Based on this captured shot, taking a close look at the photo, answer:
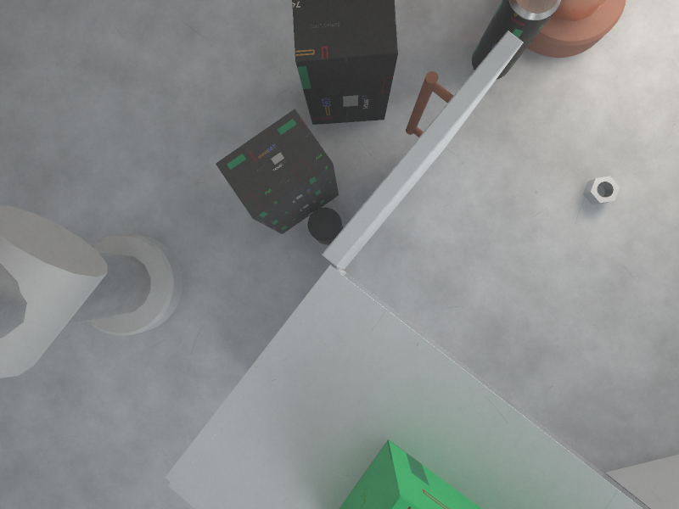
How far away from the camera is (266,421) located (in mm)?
273

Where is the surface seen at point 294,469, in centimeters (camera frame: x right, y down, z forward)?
(-3.1, 14.7, 27.1)

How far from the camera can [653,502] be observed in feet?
1.412

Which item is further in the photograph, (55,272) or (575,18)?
(575,18)

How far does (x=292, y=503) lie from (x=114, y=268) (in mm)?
309

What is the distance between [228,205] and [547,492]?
455 mm

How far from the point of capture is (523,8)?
15.61 inches

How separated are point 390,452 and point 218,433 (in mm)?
119

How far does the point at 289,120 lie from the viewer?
37.5 centimetres

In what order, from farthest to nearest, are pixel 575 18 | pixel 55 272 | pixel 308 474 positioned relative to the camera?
pixel 575 18 > pixel 55 272 > pixel 308 474

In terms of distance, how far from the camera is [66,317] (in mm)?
345

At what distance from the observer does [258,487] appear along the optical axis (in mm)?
271

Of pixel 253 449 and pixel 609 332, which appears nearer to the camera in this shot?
pixel 253 449

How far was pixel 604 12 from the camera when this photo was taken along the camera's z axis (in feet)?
1.618

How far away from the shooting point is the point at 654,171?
20.35 inches

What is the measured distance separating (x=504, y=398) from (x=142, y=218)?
53.2 cm

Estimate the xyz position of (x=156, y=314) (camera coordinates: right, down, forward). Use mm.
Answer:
(-229, 75, 495)

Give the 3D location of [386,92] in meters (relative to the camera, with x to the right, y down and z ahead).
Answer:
(0.054, -0.185, 0.451)

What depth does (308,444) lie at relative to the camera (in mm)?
271

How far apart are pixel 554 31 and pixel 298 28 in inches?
13.28

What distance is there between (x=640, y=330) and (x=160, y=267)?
61.8cm

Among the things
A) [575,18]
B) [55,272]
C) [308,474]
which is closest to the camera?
[308,474]
